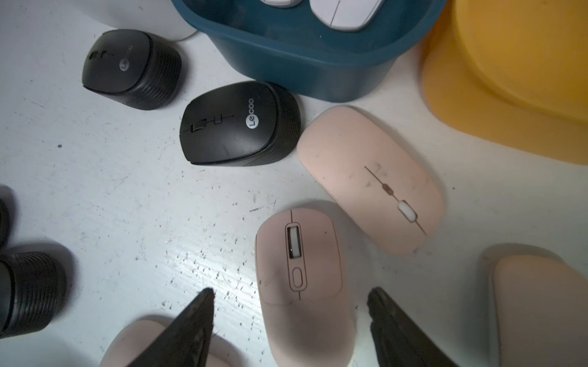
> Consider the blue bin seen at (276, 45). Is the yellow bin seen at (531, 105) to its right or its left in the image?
right
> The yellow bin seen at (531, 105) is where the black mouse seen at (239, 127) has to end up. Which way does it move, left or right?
right
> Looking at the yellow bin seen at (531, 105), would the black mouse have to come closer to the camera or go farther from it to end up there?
closer
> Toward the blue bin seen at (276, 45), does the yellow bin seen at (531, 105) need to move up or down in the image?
up
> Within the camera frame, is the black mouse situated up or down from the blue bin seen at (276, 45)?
down
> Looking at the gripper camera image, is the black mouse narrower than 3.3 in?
yes
